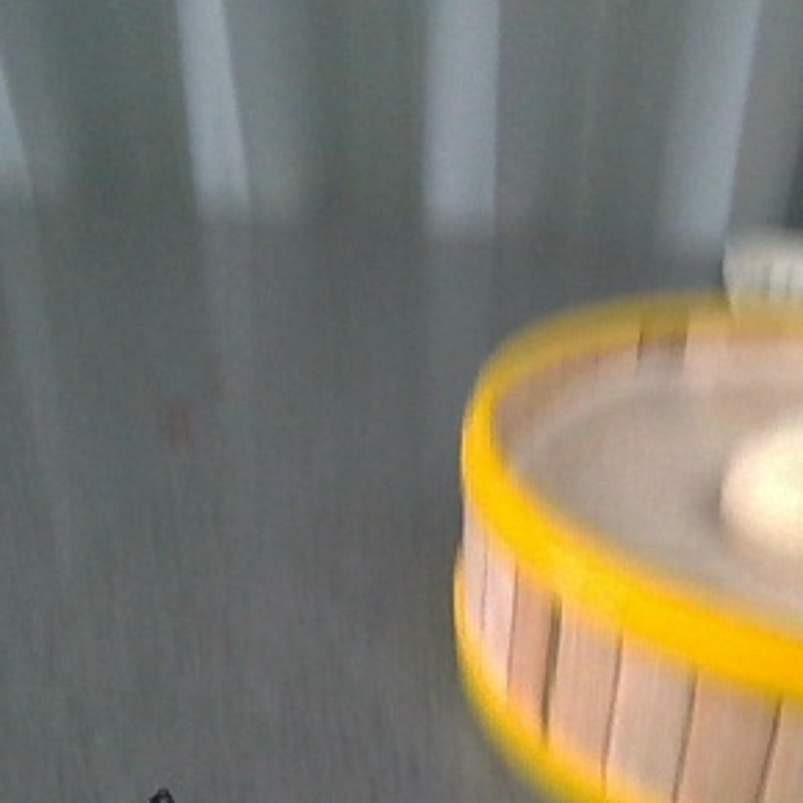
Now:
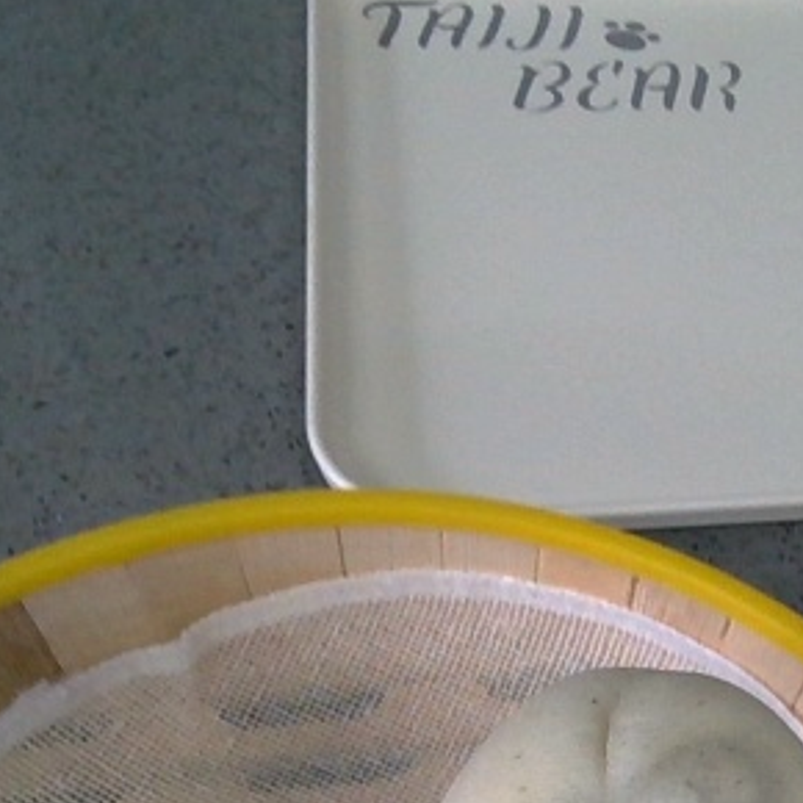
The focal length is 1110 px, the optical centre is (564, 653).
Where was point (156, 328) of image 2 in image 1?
hidden
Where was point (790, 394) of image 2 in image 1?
out of view
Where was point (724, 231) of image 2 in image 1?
out of view
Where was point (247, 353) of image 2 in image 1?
hidden
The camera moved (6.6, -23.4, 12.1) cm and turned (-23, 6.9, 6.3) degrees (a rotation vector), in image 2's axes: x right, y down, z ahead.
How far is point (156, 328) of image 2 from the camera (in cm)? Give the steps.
Same point in image 1: hidden, so can't triangulate
Estimated depth ≈ 29.2 cm
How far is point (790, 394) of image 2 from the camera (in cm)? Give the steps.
Same point in image 1: out of view, so can't triangulate
Estimated depth ≈ 29.6 cm
